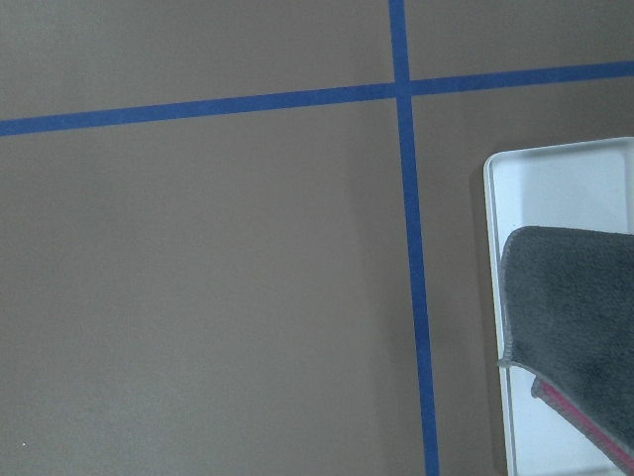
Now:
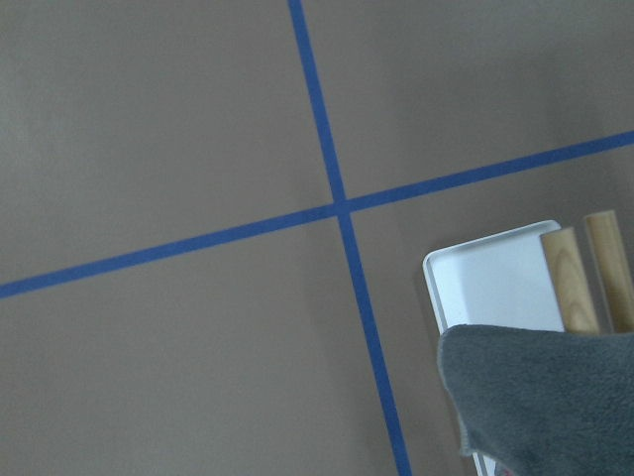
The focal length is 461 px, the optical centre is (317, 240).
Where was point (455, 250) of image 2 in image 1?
[522, 155]
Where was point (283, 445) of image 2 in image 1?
[303, 337]
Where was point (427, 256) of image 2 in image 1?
[491, 157]
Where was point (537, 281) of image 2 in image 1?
[602, 202]
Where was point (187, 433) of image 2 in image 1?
[202, 312]
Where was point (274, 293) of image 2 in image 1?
[315, 174]
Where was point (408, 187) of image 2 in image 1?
[482, 76]
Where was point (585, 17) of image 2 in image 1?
out of view
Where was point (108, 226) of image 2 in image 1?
[136, 71]
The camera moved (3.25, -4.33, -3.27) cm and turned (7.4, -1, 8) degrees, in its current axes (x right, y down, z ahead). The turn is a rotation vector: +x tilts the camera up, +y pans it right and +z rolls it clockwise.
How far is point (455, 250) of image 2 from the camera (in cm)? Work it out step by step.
Match in image 1: (522, 155)
Lens distortion: small
Corrected for the turn = (522, 155) rotated by (-7.4, 1, -8) degrees = (518, 187)
Disparity in x = 518 − 455 = 63 px
Pixels from centre = 518 − 317 = 201 px
Depth = (focal length × move right − pixels from centre × move ahead) / disparity = (461 × 3.25 − 201 × (-3.27)) / 63 = (1498.25 − (-657.27)) / 63 = 2155.52 / 63 = 34.2 cm
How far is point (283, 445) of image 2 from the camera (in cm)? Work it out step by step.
Match in image 1: (303, 337)
Lens distortion: small
Corrected for the turn = (303, 337) rotated by (-7.4, 1, -8) degrees = (329, 402)
Disparity in x = 329 − 283 = 46 px
Pixels from centre = 329 − 317 = 12 px
Depth = (focal length × move right − pixels from centre × move ahead) / disparity = (461 × 3.25 − 12 × (-3.27)) / 46 = (1498.25 − (-39.24)) / 46 = 1537.49 / 46 = 33.4 cm
